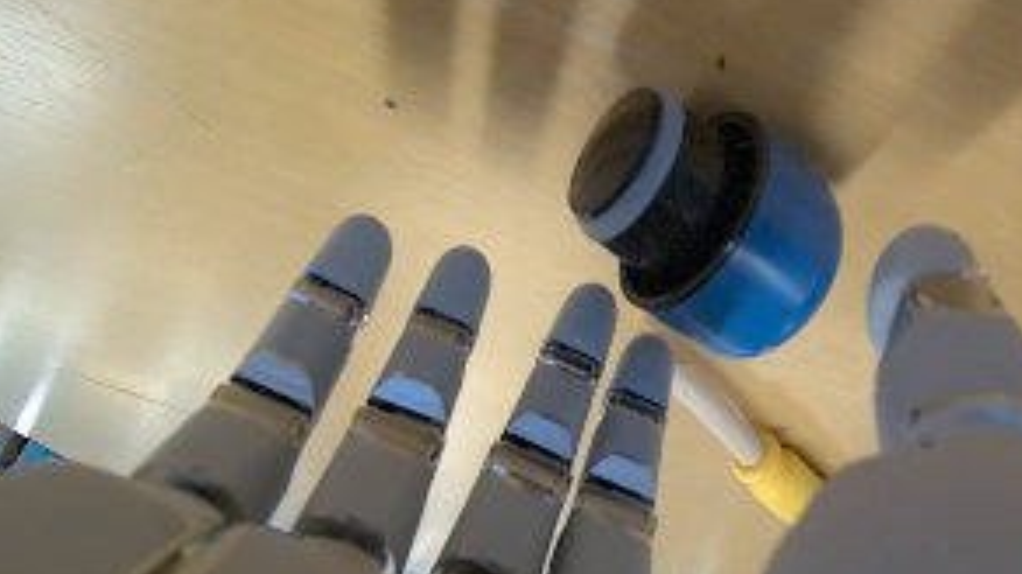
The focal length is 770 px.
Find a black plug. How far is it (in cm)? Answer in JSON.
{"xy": [701, 215], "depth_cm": 14.4}
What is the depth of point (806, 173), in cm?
15.2
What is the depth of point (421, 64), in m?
0.177
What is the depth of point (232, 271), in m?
0.324
